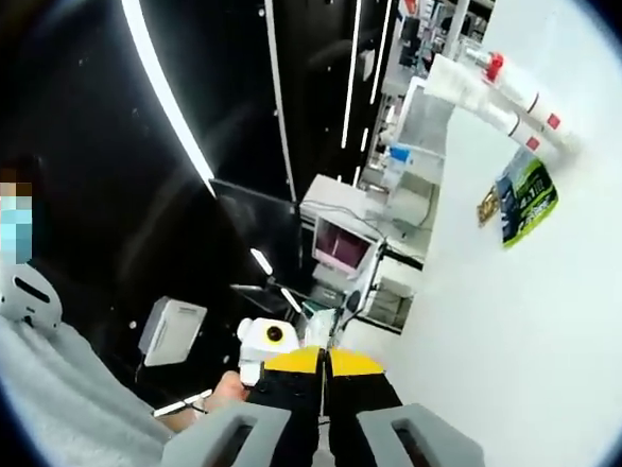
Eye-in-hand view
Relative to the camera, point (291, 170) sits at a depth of 398.9 centimeters.
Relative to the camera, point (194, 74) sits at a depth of 153.7 centimeters.
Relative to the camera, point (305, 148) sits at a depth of 409.9 centimeters.
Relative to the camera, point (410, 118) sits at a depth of 96.1 centimeters.
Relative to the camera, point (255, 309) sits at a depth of 437.5 centimeters.
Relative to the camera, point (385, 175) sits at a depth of 323.0 centimeters.
